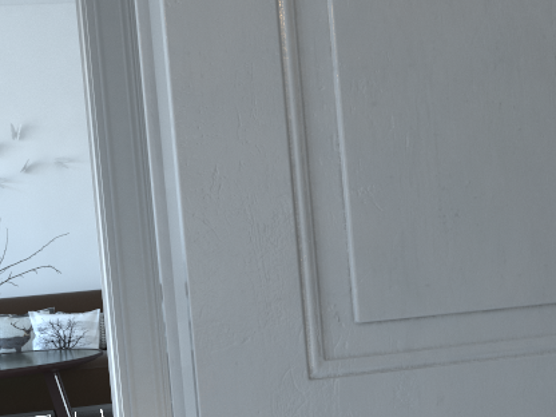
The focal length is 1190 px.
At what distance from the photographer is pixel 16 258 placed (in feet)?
26.8

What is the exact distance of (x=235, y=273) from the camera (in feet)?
4.19

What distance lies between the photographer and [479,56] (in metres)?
1.34

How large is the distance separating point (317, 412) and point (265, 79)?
1.20 feet

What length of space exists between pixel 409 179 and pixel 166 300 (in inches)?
17.9

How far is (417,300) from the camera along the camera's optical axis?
131 cm

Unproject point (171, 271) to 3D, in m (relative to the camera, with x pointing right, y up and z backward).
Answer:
(-0.14, -0.09, -1.62)

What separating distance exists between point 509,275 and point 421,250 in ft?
0.35

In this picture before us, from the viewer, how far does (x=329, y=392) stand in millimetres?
1290

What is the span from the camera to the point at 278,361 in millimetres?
1281

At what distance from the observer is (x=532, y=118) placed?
1345 millimetres

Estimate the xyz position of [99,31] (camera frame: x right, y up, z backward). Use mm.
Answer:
(-636, 629, -4318)

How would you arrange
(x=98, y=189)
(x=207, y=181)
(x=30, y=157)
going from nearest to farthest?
1. (x=207, y=181)
2. (x=98, y=189)
3. (x=30, y=157)

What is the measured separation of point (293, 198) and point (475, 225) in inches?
8.3

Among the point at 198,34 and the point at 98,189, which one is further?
the point at 98,189

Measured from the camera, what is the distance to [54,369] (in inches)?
254

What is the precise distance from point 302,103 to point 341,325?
247 millimetres

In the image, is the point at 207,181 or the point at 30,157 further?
the point at 30,157

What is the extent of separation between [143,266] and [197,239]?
307 cm

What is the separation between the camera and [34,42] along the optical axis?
826 cm

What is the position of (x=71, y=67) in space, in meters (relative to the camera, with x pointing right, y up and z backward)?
(-1.42, 0.96, -8.29)

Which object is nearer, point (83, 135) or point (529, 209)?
point (529, 209)

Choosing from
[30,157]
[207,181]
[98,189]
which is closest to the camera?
[207,181]
